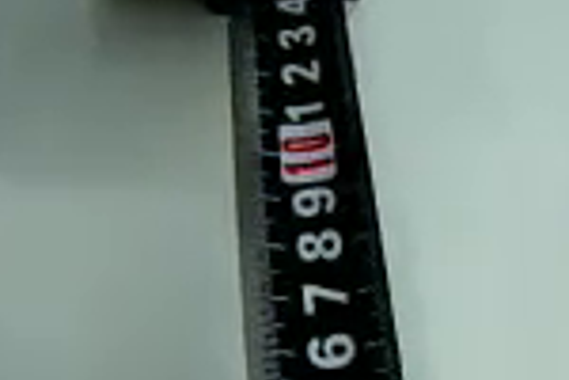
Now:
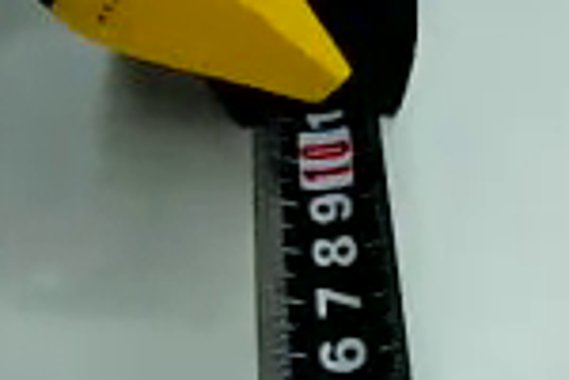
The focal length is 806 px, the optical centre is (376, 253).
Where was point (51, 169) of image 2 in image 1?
[43, 71]
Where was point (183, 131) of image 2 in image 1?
[165, 31]
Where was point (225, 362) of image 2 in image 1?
[205, 227]
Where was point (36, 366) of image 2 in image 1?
[29, 243]
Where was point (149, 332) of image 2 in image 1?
[135, 205]
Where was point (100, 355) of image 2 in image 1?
[89, 228]
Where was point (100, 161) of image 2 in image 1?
[88, 61]
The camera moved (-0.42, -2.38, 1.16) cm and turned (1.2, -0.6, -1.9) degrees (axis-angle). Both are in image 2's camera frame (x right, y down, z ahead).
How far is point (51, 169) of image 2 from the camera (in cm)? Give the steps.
Match in image 1: (43, 71)
Lens distortion: too large to triangulate
Estimated depth ~ 17.0 cm
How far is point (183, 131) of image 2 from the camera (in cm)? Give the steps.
Match in image 1: (165, 31)
Lens distortion: too large to triangulate
Estimated depth ~ 17.3 cm
